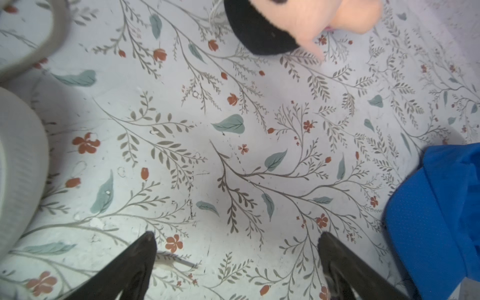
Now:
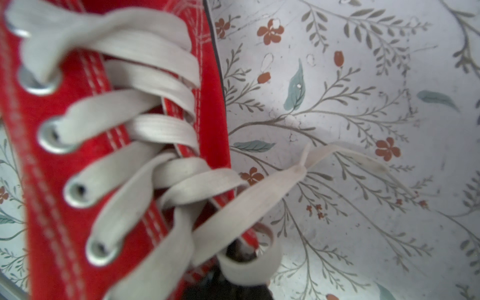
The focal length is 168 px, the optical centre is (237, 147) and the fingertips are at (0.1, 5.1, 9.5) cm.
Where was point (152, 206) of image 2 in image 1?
out of view
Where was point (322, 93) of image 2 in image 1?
[128, 199]
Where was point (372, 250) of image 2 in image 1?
out of view
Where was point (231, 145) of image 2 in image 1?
[20, 250]
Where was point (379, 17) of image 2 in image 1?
[176, 148]
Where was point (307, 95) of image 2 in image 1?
[114, 200]
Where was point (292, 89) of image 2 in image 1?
[101, 195]
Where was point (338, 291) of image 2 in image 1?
out of view
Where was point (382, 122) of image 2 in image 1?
[172, 223]
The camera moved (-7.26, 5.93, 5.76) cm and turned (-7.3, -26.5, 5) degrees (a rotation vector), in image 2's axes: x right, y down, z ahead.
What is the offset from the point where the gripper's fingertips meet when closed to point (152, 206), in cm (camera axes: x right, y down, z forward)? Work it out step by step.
Match in image 1: out of view, so can't triangulate
Estimated depth ~ 5.6 cm
Right of the camera = (x - centre x) * depth / focal length = (152 - 237) * 5.6 / 168 = -2.8 cm
Down from the camera = (y - centre y) * depth / focal length = (206 - 147) * 5.6 / 168 = 2.0 cm
Offset = (right, down, depth) - fingertips = (-2.8, 2.0, 5.6) - (0.1, 5.1, 9.5) = (-2.9, -3.1, -3.9) cm
If I closed now, would that point be between the fingertips? no
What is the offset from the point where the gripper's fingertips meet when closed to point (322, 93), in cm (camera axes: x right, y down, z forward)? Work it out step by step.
Match in image 1: (128, 199)
Lens distortion: small
Without the rotation = (128, 199) rotated by (7.3, 26.5, -5) degrees = (222, 175)
Parallax in x = 222 - 322 = -100 px
Pixels from centre = 222 - 237 = -15 px
Depth = (focal length * move right - pixels from centre * move ahead) / parallax = (168 * (-7.26) - (-15) * 5.76) / (-100) = (-1219.68 - (-86.4)) / (-100) = -1133.28 / (-100) = 11.3 cm
Right of the camera ~ 5.7 cm
Down from the camera ~ -3.4 cm
Offset = (right, down, depth) - fingertips = (5.7, -3.4, 11.3) - (0.1, 5.1, 9.5) = (5.6, -8.5, 1.8) cm
If I closed now, would that point be between the fingertips? no
